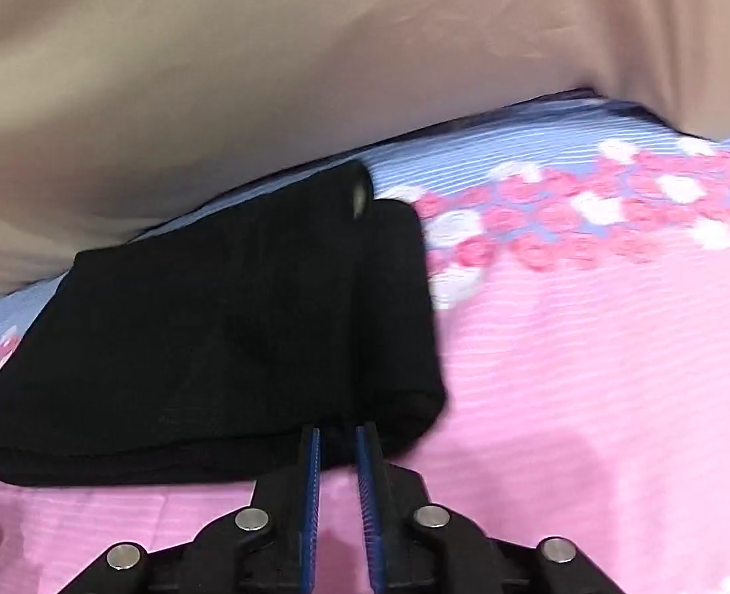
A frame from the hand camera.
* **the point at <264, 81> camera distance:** 9.2 in.
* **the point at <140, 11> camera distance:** 6.9 in.
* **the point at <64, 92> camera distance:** 7.9 in.
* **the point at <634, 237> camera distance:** 8.7 in.
